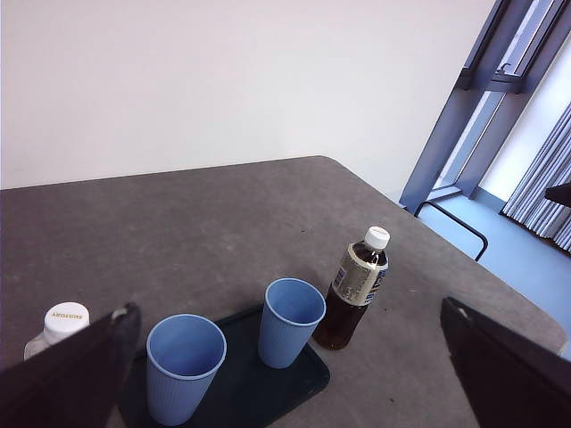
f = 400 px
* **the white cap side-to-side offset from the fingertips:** 6.7 inches left
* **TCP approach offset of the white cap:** 6.0 inches
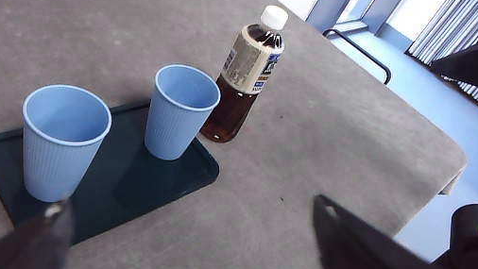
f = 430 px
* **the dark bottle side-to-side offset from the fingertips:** 2.8 inches right
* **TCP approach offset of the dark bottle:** 17.0 inches
